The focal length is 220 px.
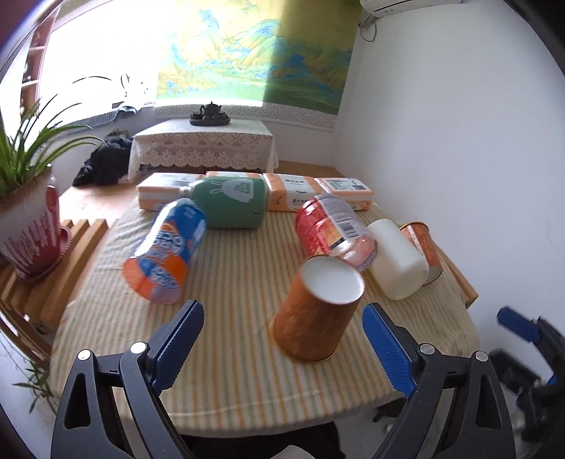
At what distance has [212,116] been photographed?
1.056m

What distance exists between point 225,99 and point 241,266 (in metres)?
1.594

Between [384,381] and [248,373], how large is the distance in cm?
13.7

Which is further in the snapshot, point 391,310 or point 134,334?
point 391,310

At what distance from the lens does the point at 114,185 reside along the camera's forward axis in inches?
39.56

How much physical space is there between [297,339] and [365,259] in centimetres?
13.4

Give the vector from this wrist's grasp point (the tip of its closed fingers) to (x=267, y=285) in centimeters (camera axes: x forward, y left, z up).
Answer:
(12.6, 2.0, -1.9)

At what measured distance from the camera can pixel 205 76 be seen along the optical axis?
1.199m

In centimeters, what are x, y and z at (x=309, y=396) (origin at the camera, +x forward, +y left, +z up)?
(15.6, -2.2, -13.8)

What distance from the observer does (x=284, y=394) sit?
15.4 centimetres

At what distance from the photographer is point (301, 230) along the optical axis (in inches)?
11.37

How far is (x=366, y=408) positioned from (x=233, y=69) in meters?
1.841

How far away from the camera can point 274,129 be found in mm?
1582

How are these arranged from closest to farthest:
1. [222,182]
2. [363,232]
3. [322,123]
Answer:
[363,232] < [222,182] < [322,123]

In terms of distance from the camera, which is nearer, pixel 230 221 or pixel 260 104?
pixel 230 221

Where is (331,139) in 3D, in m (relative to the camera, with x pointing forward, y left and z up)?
(1.714, -0.410, 0.871)

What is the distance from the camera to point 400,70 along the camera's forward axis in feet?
2.964

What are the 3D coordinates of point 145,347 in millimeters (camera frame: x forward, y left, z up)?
(64, 53, -41)

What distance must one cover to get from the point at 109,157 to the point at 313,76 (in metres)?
1.557

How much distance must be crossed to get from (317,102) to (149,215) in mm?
1659

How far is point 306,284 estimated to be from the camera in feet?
0.499

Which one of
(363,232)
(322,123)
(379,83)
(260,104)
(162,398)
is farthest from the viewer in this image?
(322,123)

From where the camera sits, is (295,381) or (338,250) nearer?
(295,381)

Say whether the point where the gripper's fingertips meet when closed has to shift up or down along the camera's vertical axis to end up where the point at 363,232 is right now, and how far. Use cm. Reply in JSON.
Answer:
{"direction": "up", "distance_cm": 4.4}

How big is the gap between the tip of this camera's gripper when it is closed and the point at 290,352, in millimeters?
89

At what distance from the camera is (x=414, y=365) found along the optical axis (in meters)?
0.061

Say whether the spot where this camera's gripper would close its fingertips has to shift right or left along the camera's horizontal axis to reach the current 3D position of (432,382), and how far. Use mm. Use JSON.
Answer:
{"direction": "right", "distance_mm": 50}
